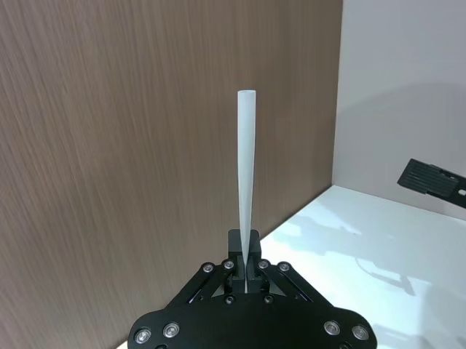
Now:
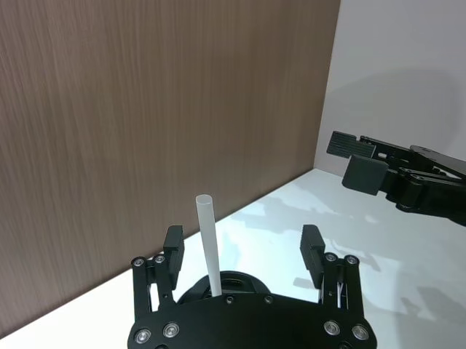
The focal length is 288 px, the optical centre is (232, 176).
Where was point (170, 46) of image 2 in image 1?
[177, 112]
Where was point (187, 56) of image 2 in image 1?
[194, 116]
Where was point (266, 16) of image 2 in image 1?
[267, 59]
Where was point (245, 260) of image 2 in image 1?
hidden
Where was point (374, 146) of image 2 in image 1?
moved
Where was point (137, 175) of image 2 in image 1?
[160, 231]
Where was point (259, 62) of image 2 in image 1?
[264, 102]
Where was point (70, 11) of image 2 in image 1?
[86, 108]
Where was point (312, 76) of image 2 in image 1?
[320, 100]
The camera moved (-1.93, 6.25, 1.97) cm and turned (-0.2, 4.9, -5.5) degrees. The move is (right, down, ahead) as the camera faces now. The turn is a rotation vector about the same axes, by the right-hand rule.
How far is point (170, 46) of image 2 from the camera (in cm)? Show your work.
Same point in image 1: (177, 112)
Lens distortion: small
Without the rotation = (177, 112) rotated by (0.2, -4.9, 5.5) degrees = (158, 103)
Shift in y = 103 - 46 = 57 px
Pixels from centre = 103 - 176 = -73 px
Depth = (focal length * move down - pixels from centre * move ahead) / shift = (288 * 6.25 - (-73) * 1.97) / 57 = (1800 - (-143.81)) / 57 = 1943.81 / 57 = 34.1 cm
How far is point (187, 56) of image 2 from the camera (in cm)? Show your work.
Same point in image 1: (194, 116)
Lens distortion: small
Without the rotation = (194, 116) rotated by (0.2, -4.9, 5.5) degrees = (175, 109)
Shift in y = 109 - 56 = 53 px
Pixels from centre = 109 - 176 = -67 px
Depth = (focal length * move down - pixels from centre * move ahead) / shift = (288 * 6.25 - (-67) * 1.97) / 53 = (1800 - (-131.99)) / 53 = 1931.99 / 53 = 36.5 cm
